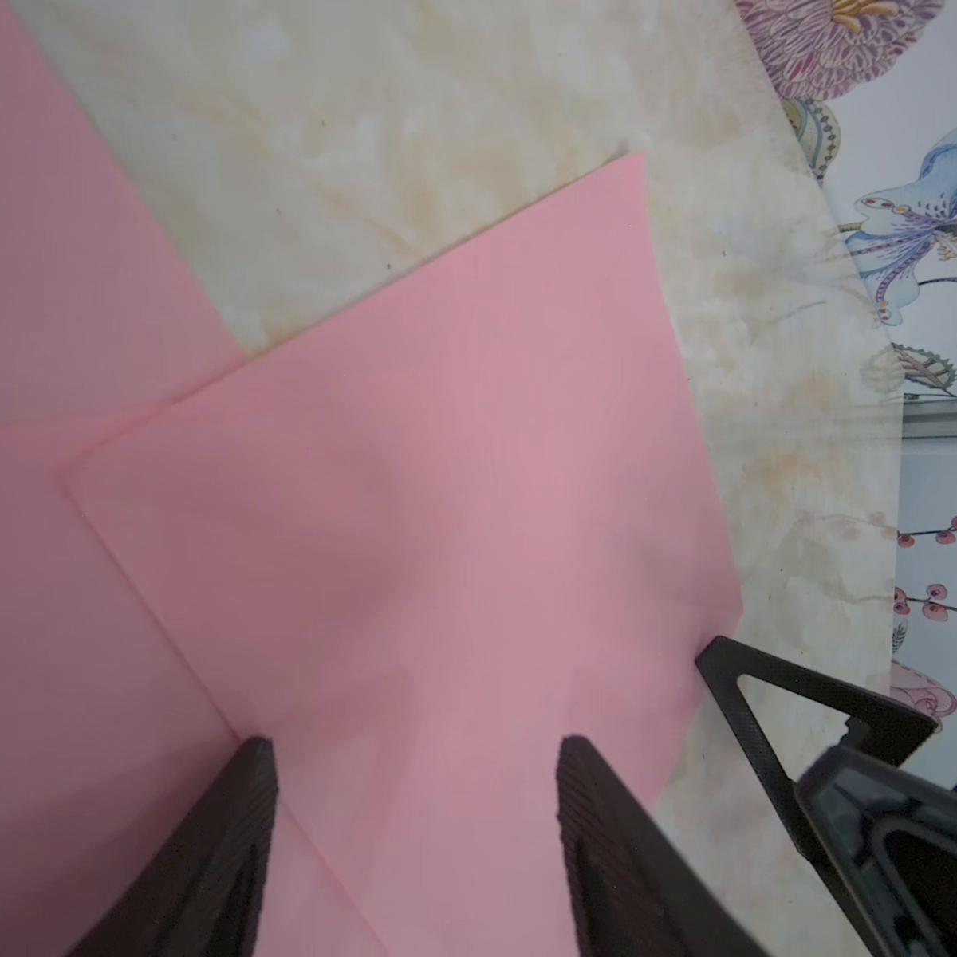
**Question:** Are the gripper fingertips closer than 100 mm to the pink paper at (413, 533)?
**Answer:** Yes.

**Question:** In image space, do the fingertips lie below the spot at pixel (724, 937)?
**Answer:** No.

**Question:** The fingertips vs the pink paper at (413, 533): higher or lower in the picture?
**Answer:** Lower.

